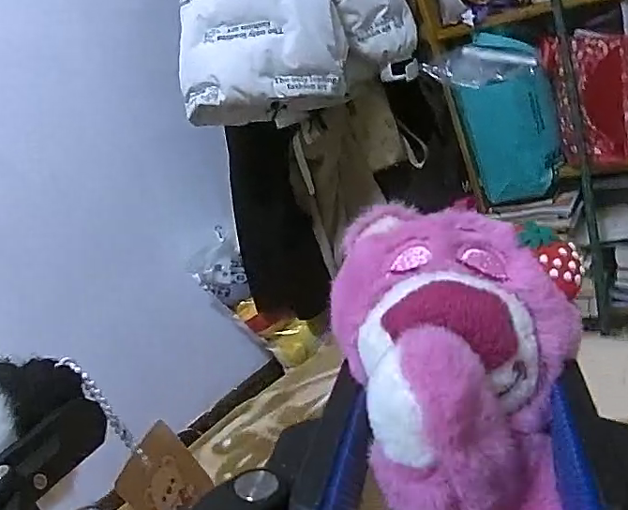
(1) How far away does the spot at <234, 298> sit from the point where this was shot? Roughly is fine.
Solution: It's 134 centimeters away.
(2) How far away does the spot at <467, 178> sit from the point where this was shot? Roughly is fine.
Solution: It's 128 centimeters away.
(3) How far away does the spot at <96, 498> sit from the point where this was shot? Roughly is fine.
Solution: It's 123 centimeters away.
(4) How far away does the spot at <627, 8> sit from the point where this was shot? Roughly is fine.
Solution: It's 83 centimeters away.
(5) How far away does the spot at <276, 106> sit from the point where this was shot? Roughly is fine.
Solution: It's 105 centimeters away.
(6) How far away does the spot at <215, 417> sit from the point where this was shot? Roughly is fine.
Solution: It's 144 centimeters away.
